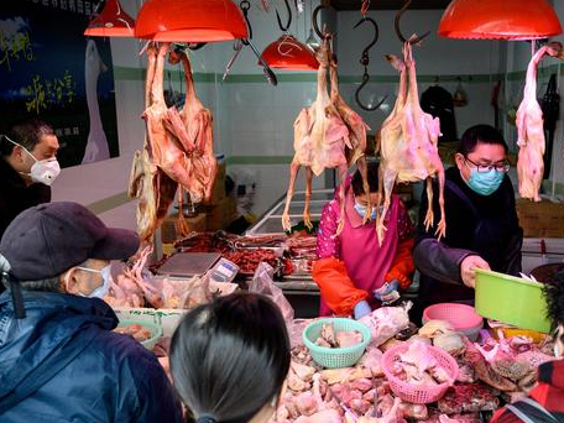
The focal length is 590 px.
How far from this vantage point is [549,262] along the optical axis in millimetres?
5200

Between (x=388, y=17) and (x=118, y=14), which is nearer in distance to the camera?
(x=118, y=14)

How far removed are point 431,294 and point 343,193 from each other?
2.84 ft

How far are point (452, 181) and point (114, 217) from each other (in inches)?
173

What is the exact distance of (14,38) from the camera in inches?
192

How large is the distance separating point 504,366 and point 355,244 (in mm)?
1650

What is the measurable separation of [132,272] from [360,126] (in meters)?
1.72

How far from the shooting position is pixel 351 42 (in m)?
12.3

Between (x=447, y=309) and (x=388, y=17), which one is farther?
(x=388, y=17)

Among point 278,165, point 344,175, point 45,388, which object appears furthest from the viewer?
point 278,165

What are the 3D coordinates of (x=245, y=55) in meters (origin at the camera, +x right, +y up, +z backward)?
(-0.62, 2.65, -10.07)

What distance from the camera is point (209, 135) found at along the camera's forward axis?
10.7 feet

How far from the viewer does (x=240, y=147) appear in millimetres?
10607

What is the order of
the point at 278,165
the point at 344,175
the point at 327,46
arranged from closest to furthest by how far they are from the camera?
the point at 327,46 < the point at 344,175 < the point at 278,165

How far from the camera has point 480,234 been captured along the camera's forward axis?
360 cm

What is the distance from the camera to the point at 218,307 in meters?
1.37

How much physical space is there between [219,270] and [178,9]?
2504mm

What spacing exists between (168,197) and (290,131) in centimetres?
730

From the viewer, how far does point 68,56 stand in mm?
5751

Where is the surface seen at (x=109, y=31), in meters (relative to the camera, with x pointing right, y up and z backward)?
(-1.06, 1.10, -3.64)

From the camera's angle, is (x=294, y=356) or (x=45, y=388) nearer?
(x=45, y=388)

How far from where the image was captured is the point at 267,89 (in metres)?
10.3

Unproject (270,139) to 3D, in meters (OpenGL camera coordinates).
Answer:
(-0.21, 1.28, -10.48)
